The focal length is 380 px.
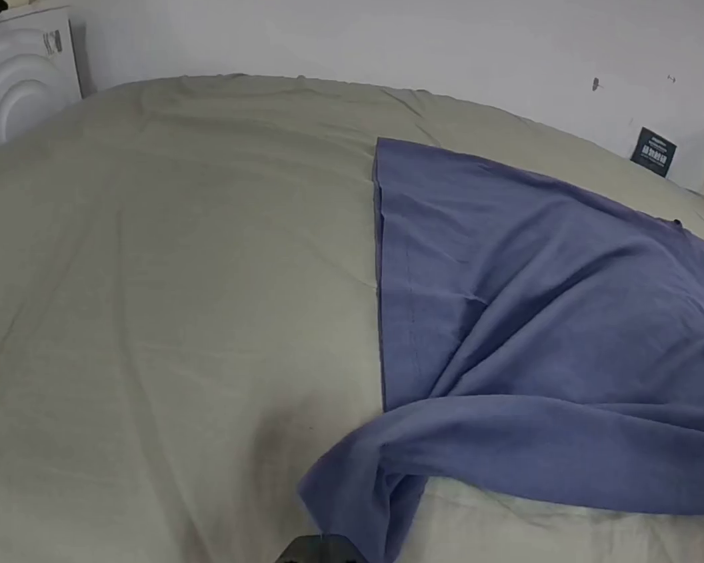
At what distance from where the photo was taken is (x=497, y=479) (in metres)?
0.154

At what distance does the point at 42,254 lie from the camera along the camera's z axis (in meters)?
0.260

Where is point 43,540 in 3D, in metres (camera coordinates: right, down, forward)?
(-0.137, 0.105, 0.100)

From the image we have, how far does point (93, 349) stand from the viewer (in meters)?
0.189

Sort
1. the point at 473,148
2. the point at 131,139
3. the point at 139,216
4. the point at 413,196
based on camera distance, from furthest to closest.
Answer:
the point at 473,148
the point at 131,139
the point at 413,196
the point at 139,216

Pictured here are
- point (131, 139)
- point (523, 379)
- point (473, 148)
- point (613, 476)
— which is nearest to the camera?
point (613, 476)

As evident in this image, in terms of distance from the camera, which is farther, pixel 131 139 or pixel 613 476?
pixel 131 139

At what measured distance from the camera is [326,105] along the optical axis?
0.650 m

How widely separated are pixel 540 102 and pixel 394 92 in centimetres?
50.2

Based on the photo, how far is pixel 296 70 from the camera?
103.2cm

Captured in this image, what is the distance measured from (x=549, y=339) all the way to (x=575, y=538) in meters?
0.131

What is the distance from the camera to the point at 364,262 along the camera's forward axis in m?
0.276

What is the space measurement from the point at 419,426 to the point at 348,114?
22.15 inches

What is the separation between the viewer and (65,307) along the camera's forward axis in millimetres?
214

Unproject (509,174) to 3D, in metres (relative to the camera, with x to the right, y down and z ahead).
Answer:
(0.200, -0.145, 0.459)

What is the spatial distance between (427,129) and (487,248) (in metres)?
0.356

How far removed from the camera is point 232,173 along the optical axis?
37.6cm

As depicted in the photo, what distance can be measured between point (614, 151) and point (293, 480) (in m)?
1.410

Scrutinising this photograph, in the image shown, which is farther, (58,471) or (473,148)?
(473,148)

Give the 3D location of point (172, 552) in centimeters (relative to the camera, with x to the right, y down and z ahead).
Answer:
(-7.2, 10.5, 11.2)

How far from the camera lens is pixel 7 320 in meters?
0.199

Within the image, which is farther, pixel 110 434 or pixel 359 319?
pixel 359 319

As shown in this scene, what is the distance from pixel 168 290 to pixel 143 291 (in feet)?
0.061
